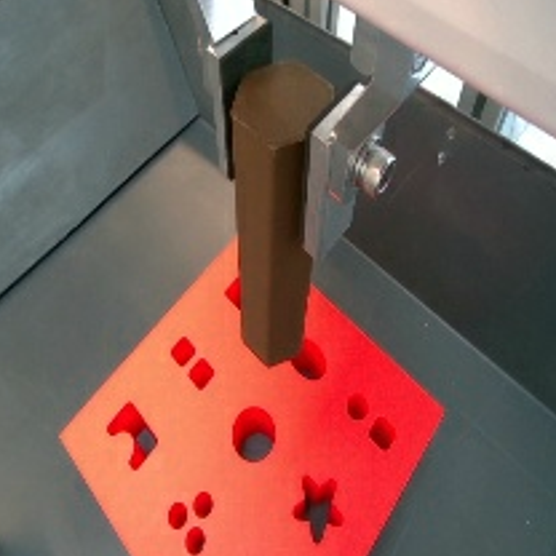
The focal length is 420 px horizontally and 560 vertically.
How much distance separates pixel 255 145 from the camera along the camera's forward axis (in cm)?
12.3

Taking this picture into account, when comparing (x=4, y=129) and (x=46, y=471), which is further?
(x=4, y=129)

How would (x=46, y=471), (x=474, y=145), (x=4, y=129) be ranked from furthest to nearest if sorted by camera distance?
(x=4, y=129), (x=46, y=471), (x=474, y=145)

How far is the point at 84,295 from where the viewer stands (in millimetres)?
460

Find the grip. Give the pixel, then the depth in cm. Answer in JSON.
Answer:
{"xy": [292, 140], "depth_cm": 11.9}

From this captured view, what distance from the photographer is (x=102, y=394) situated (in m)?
0.358

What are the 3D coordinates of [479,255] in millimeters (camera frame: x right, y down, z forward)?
(174, -15, 367)

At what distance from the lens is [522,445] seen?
0.385 meters

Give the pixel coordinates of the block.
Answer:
[260, 445]

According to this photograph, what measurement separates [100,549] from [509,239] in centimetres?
39.0

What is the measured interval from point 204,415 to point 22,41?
0.386m

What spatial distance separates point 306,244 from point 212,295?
271 mm

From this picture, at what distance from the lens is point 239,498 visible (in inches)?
12.59

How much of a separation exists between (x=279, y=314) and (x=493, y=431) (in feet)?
1.014

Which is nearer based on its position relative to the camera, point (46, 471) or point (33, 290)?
point (46, 471)

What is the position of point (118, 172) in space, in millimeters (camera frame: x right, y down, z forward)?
(-205, -102, 526)

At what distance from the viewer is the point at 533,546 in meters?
0.349

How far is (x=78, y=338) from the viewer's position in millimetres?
437

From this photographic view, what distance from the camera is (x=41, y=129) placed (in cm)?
47.6
